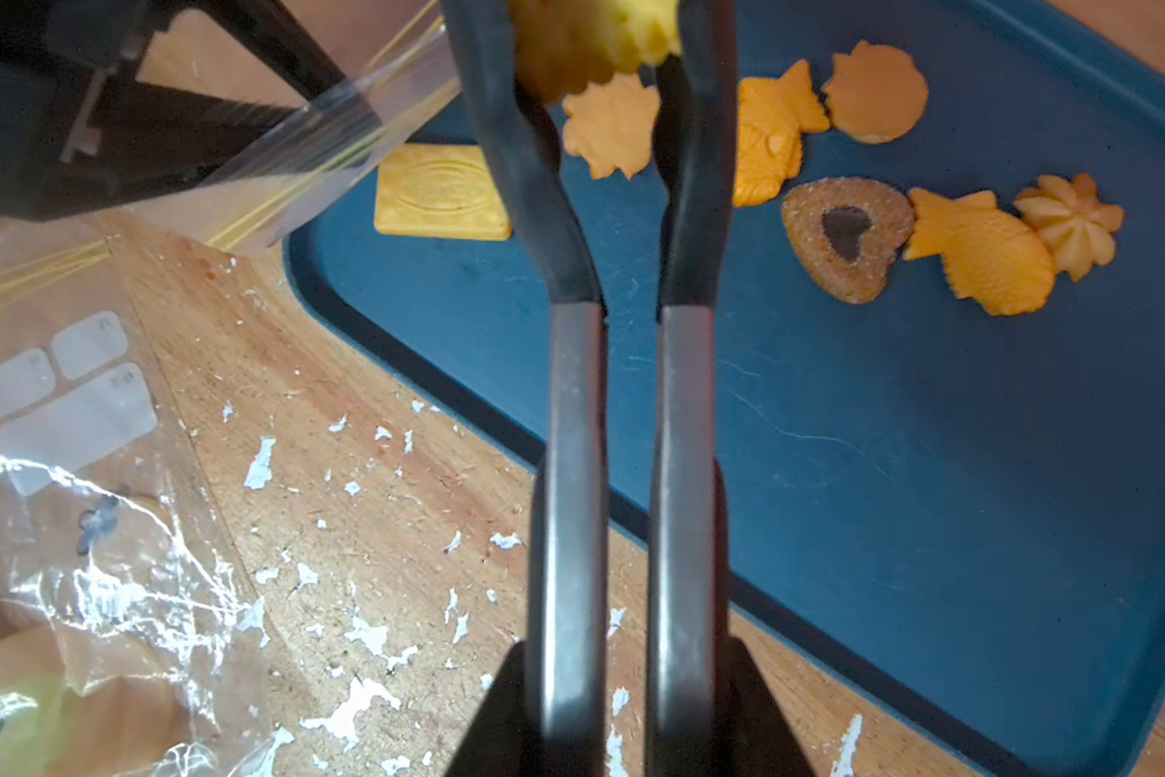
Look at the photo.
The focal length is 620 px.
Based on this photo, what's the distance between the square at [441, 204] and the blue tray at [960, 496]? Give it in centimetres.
23.8cm
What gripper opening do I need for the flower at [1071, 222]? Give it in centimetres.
2.9cm
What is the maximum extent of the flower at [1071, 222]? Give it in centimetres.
4.3cm
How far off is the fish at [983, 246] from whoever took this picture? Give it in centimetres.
24.9cm
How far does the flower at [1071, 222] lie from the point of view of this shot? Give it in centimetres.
25.5cm
